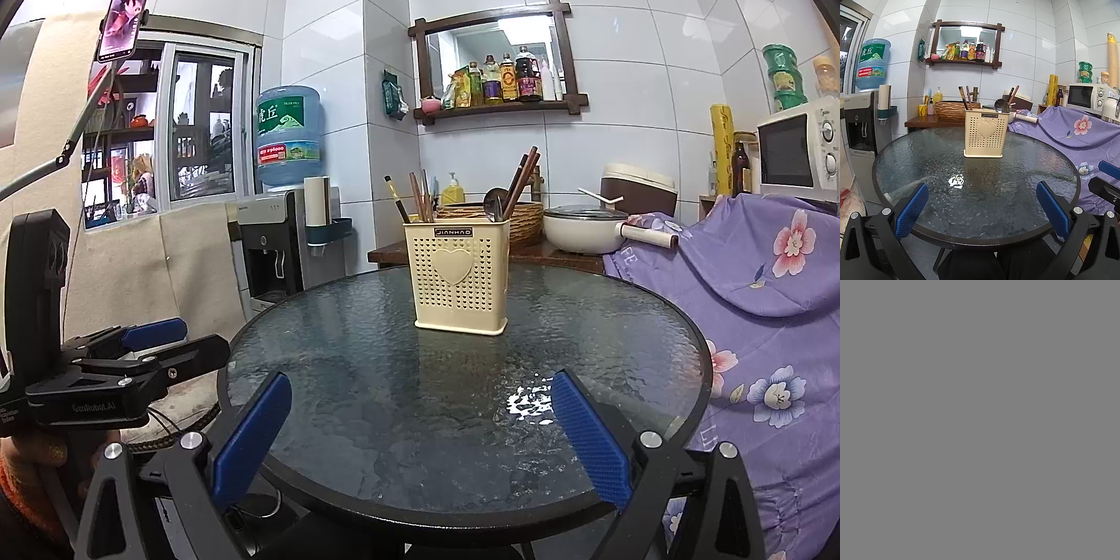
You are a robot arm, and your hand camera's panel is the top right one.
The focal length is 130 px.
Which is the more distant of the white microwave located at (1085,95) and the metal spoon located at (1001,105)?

white microwave

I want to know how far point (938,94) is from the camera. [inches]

48.9

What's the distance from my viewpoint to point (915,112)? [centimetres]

110.0

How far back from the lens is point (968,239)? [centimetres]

16.5

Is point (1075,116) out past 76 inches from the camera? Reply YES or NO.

NO.

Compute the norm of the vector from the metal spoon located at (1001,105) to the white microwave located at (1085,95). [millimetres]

904

